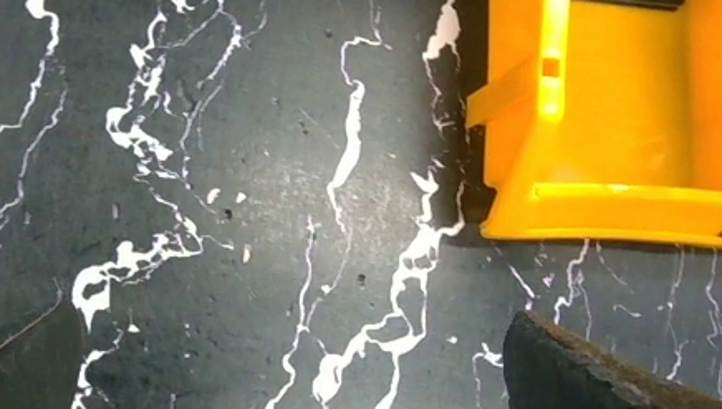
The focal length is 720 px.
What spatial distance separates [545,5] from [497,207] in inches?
3.00

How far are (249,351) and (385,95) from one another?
12.7cm

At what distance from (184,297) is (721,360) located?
249 millimetres

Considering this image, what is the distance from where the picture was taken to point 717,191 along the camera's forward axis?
0.992ft

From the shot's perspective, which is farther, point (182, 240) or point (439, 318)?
point (439, 318)

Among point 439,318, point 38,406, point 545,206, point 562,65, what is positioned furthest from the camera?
point 439,318

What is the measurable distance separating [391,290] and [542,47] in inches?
4.72

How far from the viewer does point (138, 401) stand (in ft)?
0.940

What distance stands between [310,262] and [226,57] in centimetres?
9.6

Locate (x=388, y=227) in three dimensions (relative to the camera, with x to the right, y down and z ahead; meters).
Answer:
(0.011, 0.011, 0.317)

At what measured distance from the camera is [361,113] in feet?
1.052

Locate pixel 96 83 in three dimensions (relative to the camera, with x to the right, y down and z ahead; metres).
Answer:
(-0.112, -0.051, 0.297)

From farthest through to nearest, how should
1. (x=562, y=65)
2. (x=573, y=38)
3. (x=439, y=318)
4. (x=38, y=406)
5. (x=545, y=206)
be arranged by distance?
1. (x=573, y=38)
2. (x=439, y=318)
3. (x=545, y=206)
4. (x=562, y=65)
5. (x=38, y=406)

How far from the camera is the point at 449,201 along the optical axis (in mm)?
325

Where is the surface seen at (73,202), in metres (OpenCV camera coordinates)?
(-0.120, -0.001, 0.290)

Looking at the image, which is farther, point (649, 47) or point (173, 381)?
point (649, 47)

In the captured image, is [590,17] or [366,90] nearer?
[366,90]

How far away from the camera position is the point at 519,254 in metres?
0.329

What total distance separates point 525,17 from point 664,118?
0.359 ft

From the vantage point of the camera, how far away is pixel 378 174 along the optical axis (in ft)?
1.047

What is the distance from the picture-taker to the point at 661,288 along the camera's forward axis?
34.2cm

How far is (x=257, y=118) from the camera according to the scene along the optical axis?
310 mm

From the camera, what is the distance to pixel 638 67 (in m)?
0.348
